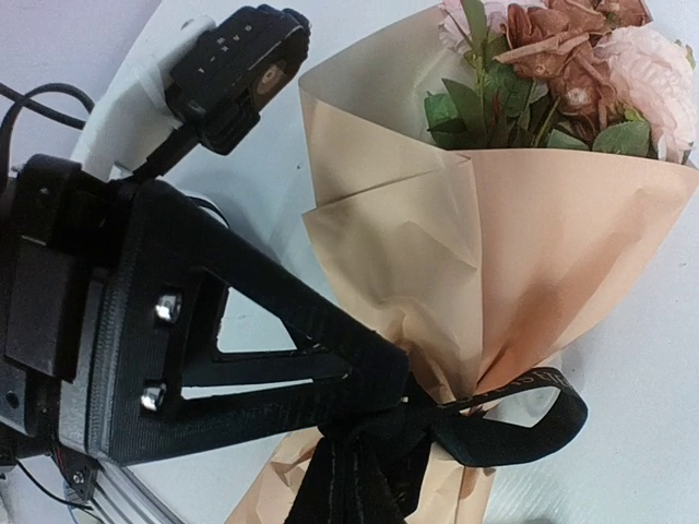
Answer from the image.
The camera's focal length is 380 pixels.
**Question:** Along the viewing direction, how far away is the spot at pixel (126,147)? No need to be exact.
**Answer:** 10 centimetres.

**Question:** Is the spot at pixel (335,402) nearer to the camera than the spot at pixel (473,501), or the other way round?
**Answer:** The spot at pixel (335,402).

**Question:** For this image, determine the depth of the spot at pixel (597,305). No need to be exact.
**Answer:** 15 centimetres.

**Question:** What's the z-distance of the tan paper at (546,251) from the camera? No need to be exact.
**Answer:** 17 centimetres.

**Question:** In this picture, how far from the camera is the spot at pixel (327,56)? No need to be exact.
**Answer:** 28 centimetres.

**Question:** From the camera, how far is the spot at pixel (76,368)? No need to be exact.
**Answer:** 7 centimetres.

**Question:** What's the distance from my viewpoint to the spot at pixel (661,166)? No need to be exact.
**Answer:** 14 centimetres.

